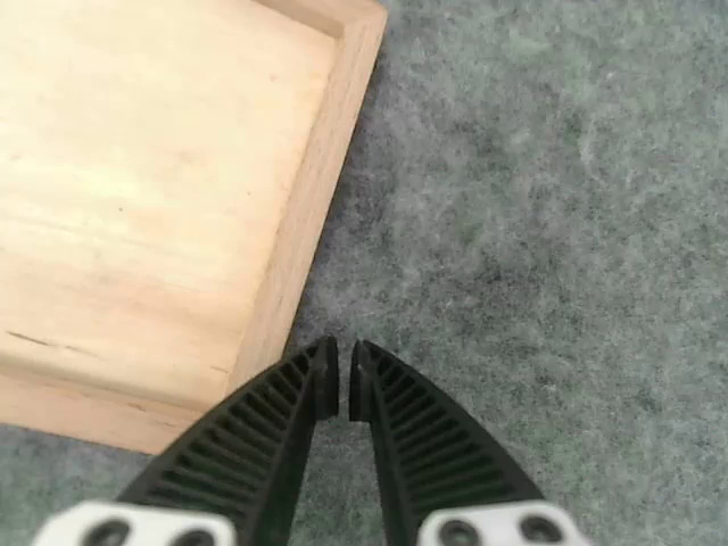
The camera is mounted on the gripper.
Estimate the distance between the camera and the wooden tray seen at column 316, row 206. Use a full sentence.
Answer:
The wooden tray seen at column 316, row 206 sits about 13.4 cm away.
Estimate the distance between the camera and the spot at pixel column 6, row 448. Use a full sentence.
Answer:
The spot at pixel column 6, row 448 sits about 11.8 cm away.
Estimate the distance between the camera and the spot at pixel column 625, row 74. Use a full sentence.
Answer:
The spot at pixel column 625, row 74 sits about 17.0 cm away.
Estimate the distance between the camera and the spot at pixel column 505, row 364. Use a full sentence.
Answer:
The spot at pixel column 505, row 364 sits about 15.0 cm away.
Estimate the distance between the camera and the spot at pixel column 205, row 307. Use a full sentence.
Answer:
The spot at pixel column 205, row 307 sits about 12.8 cm away.
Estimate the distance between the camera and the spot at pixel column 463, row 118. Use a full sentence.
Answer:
The spot at pixel column 463, row 118 sits about 15.4 cm away.
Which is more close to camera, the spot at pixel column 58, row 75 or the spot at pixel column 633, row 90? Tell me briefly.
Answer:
Pretty sure it's the spot at pixel column 58, row 75.
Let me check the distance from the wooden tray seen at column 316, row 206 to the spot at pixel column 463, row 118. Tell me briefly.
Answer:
Straight line: 5.5 cm.
